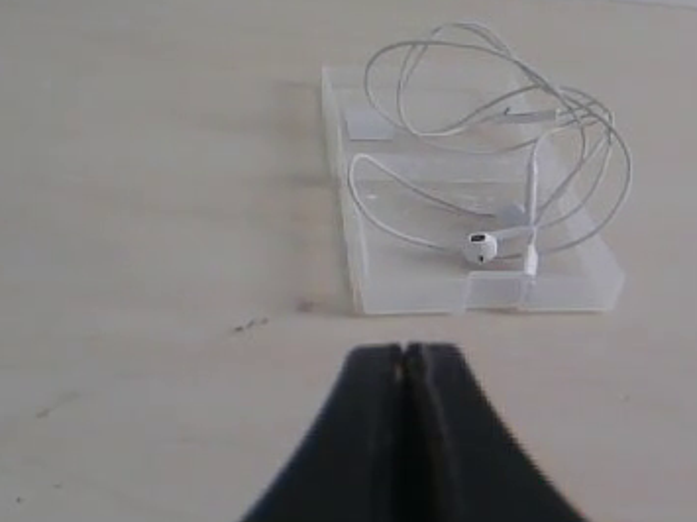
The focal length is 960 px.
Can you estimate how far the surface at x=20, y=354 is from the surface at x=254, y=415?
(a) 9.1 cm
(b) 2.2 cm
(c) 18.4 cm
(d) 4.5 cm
a
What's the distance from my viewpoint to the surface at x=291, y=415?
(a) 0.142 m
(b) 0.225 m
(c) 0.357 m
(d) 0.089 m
c
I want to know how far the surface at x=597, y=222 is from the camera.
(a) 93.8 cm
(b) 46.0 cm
b
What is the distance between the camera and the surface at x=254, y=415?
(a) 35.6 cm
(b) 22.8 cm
a
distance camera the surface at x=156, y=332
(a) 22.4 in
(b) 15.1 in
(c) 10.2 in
b
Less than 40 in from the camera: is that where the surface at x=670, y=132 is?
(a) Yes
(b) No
a
